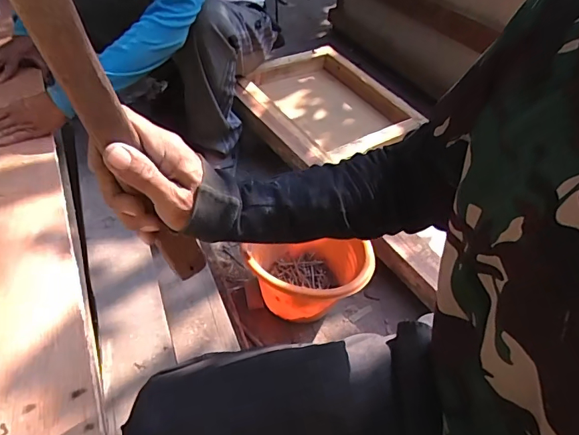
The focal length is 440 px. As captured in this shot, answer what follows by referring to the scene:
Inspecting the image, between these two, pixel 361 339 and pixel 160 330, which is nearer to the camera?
pixel 361 339

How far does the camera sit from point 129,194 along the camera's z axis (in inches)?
13.13

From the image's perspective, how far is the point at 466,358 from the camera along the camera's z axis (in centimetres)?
36.6

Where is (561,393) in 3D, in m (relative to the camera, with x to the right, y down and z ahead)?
(0.152, 0.098, 0.248)

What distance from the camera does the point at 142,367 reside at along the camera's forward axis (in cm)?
62.3

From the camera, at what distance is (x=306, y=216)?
402 millimetres

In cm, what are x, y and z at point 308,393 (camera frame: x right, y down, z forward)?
(2.1, 19.5, 49.0)

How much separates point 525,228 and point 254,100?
1014 mm

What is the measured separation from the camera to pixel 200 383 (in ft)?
1.627

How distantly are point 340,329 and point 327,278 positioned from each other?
0.106 m

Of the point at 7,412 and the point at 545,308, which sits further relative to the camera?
the point at 7,412

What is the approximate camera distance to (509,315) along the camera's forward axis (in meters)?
0.298

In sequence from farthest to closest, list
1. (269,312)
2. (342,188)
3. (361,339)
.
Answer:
1. (269,312)
2. (361,339)
3. (342,188)

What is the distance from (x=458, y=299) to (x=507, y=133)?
5.53 inches

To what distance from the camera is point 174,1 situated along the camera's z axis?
31.28 inches

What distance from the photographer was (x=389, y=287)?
95.6cm

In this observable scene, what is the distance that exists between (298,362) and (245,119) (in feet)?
3.017

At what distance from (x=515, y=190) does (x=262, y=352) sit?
0.350m

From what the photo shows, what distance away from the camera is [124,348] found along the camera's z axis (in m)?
0.634

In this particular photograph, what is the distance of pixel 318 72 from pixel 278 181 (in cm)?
117.2

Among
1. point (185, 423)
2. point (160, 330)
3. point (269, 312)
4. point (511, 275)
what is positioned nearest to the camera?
point (511, 275)

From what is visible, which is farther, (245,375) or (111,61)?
(111,61)

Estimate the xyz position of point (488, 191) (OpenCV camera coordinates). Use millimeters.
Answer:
(140, -18, 310)
